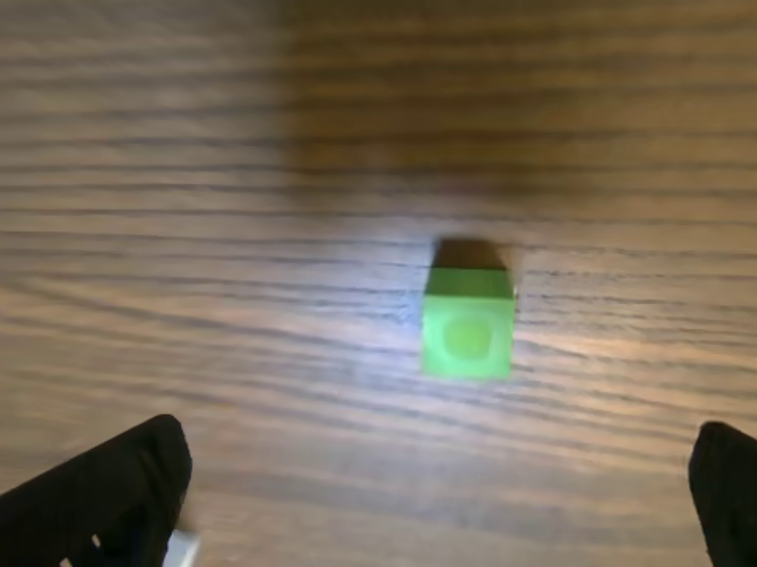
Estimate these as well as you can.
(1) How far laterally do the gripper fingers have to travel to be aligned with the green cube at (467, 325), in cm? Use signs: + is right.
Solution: +0.8
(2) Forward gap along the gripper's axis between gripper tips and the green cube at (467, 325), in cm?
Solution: 5.3
